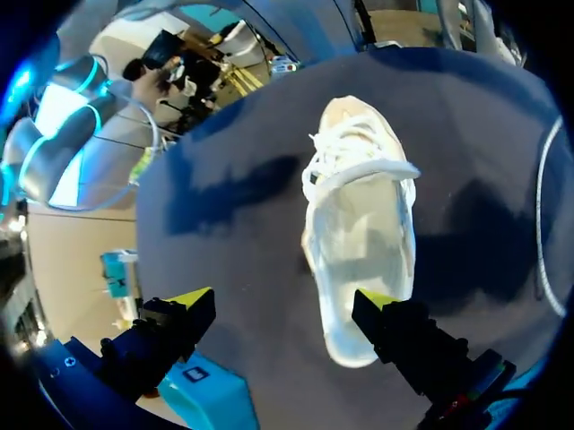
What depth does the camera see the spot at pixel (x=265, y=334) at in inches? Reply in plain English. 11.4 inches.
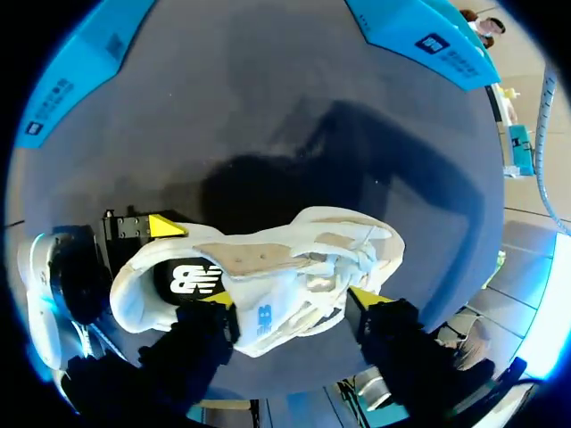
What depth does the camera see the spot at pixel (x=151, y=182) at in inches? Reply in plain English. 6.5 inches.
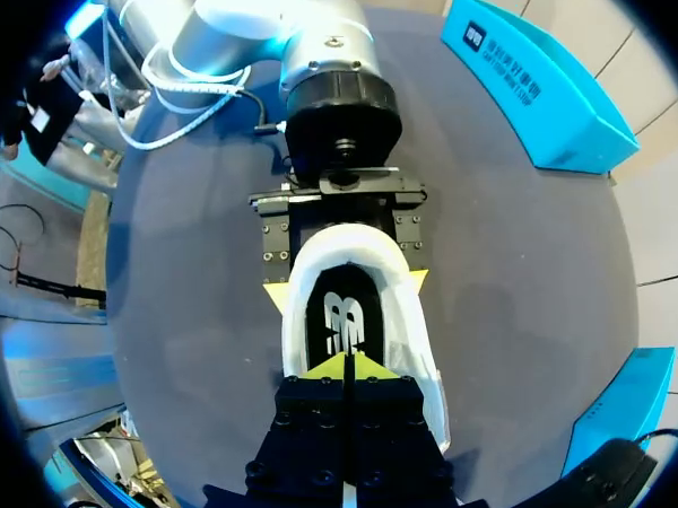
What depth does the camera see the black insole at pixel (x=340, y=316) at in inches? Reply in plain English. 6.3 inches.
